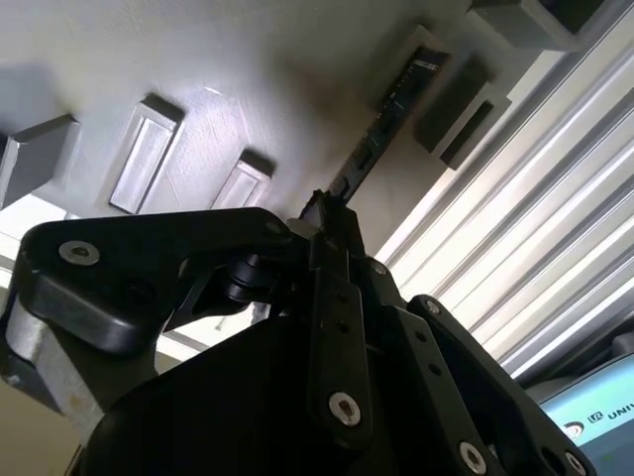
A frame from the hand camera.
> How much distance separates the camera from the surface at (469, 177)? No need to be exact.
Roughly 0.20 meters
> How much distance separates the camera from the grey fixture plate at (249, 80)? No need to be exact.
Roughly 0.17 meters
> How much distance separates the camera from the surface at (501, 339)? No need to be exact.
Roughly 0.26 meters
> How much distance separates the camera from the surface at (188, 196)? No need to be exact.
Roughly 0.19 meters
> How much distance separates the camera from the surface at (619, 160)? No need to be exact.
Roughly 0.20 meters
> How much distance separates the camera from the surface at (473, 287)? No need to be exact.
Roughly 0.24 meters
